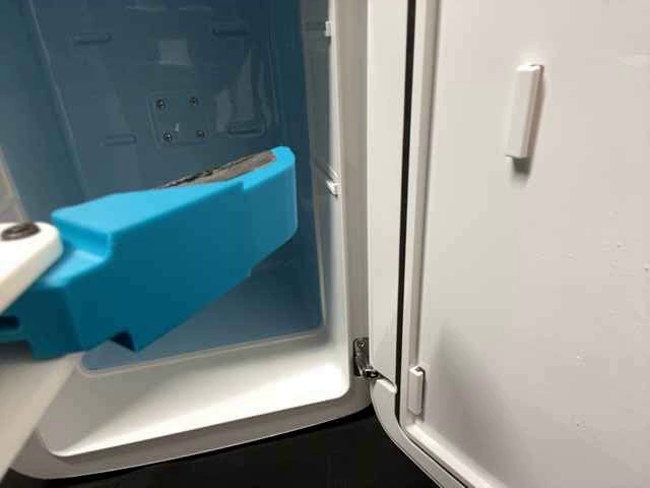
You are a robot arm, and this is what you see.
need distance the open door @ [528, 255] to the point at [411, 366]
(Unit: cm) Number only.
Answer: 11.4
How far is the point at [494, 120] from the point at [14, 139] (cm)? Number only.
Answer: 32.4
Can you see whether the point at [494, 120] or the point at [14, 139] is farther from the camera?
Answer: point at [14, 139]
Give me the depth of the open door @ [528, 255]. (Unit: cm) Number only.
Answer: 19.0
